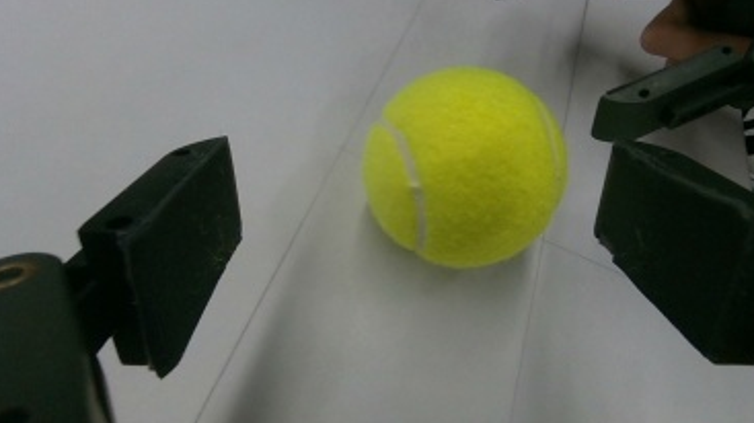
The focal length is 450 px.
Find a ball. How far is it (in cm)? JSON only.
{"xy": [465, 167], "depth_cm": 12.0}
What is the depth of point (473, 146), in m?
0.121
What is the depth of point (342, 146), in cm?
18.6
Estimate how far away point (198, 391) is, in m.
0.129
